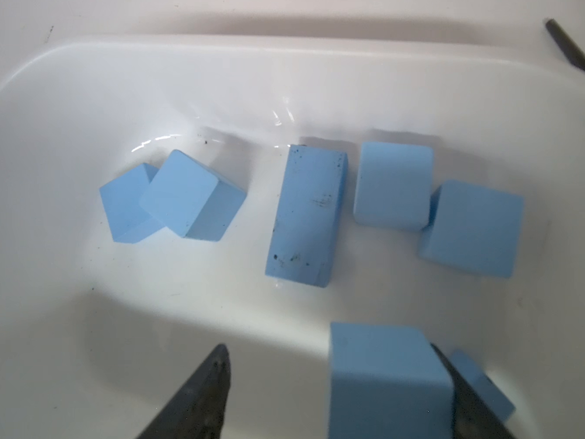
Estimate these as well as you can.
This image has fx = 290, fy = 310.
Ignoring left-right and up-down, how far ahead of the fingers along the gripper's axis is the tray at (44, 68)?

0.062 metres

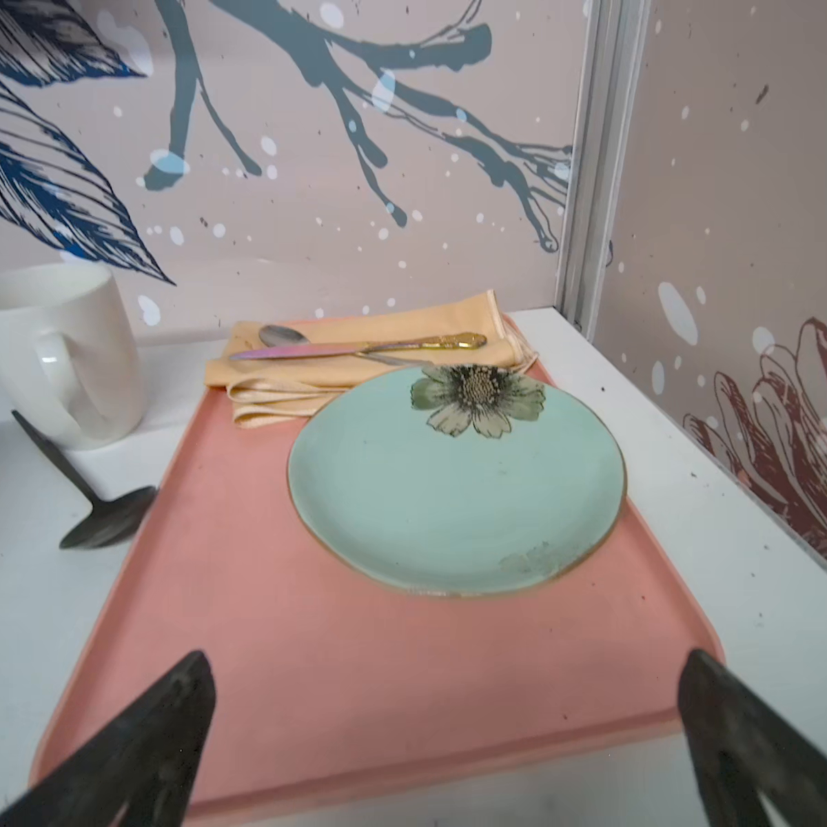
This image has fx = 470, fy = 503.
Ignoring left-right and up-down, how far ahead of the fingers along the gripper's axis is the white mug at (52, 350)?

0.174 metres

